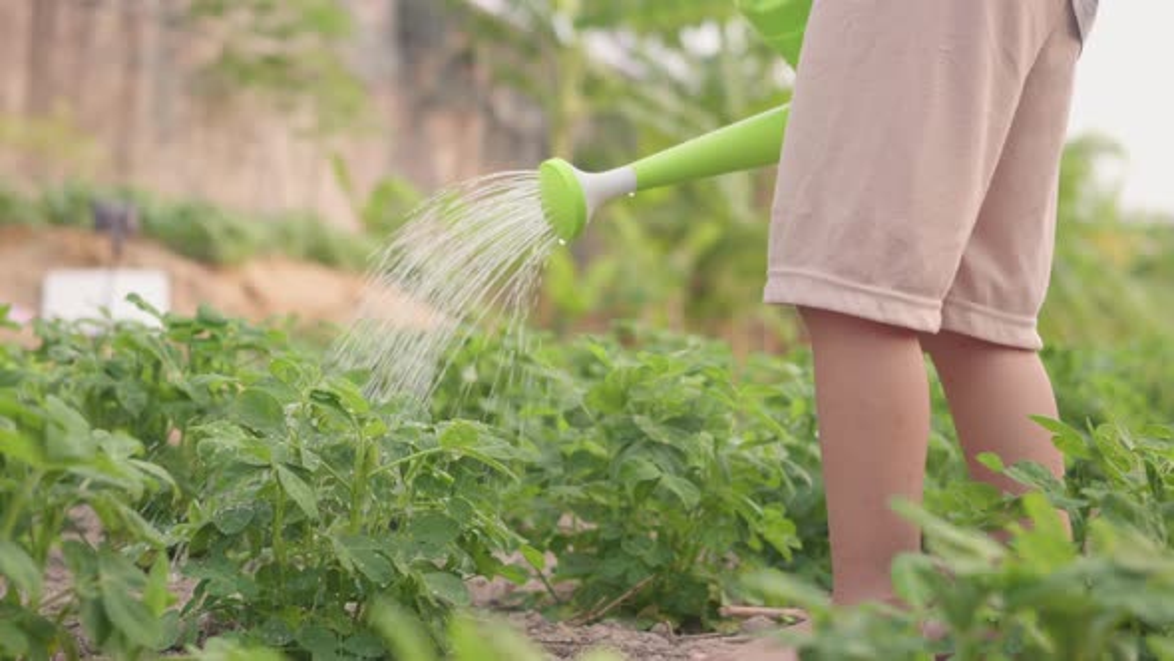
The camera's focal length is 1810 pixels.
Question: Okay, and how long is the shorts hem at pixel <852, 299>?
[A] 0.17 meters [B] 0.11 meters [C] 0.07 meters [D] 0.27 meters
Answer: A

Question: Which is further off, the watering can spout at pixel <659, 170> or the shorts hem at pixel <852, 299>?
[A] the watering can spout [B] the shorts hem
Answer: A

